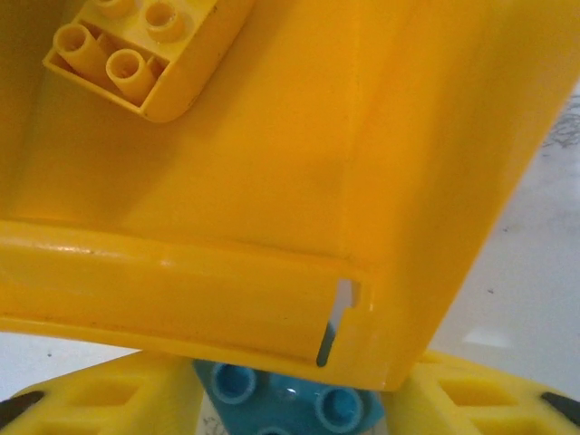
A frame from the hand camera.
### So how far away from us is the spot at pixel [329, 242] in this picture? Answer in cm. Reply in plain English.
The camera is 9.9 cm from the spot at pixel [329, 242].

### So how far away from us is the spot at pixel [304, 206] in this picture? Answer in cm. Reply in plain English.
The camera is 10.2 cm from the spot at pixel [304, 206].

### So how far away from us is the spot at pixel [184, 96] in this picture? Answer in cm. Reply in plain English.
The camera is 10.1 cm from the spot at pixel [184, 96].

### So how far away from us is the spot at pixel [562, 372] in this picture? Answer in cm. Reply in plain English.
The camera is 9.3 cm from the spot at pixel [562, 372].

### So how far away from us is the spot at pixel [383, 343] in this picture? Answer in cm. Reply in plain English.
The camera is 6.2 cm from the spot at pixel [383, 343].

